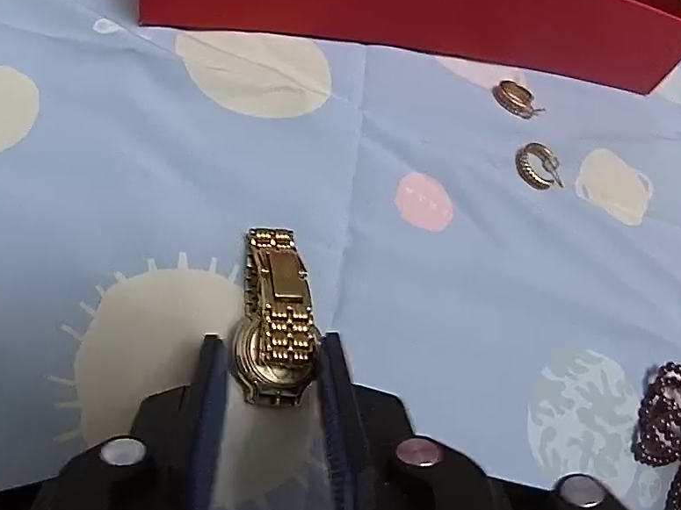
Before I do anything, I need to know how wide the gold wristwatch is. Report lengths in cm. 1.7 cm
Tell me the distance from the camera to the gold wristwatch. Report lengths in cm. 12.6 cm
What is the true length of the gold wristwatch, not its size in pixels? Report lengths in cm. 4.7 cm
